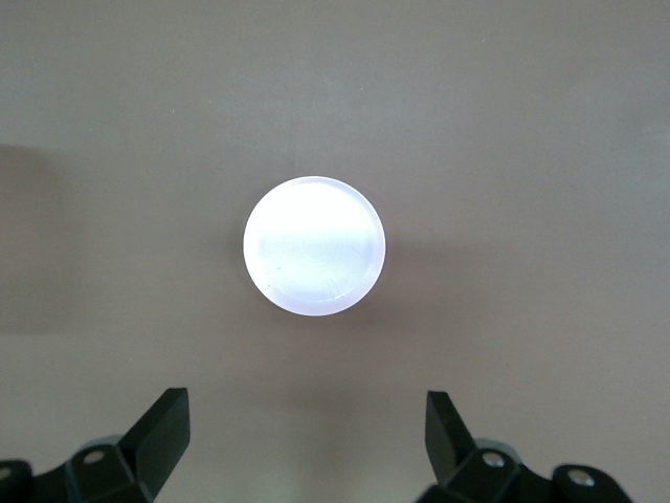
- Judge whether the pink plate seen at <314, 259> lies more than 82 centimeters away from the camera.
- No.
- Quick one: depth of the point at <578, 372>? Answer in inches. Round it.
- 23 inches from the camera.
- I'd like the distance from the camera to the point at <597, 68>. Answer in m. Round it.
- I'd estimate 0.51 meters.
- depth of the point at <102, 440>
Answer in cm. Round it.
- Around 60 centimeters.
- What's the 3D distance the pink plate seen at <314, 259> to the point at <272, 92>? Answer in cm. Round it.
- They're about 22 centimeters apart.
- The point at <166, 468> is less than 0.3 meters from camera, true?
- Yes.
